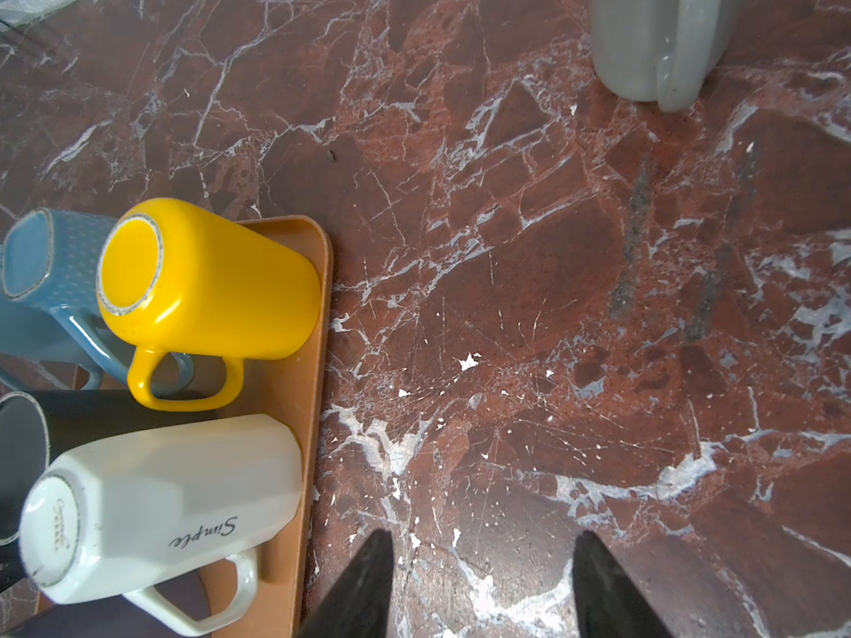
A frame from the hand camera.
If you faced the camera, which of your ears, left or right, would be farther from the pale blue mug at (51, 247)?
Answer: Left.
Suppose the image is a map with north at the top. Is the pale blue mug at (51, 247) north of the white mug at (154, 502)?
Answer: Yes.
